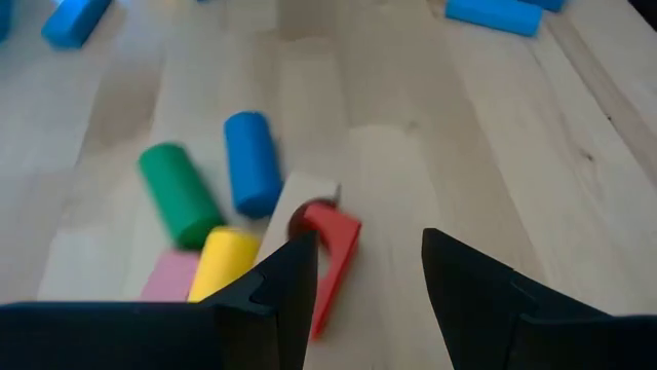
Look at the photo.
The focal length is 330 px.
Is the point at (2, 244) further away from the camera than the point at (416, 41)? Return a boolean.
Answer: False
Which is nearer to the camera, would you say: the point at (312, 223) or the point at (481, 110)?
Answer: The point at (312, 223)
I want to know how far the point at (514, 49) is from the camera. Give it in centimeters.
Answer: 27.5 centimetres
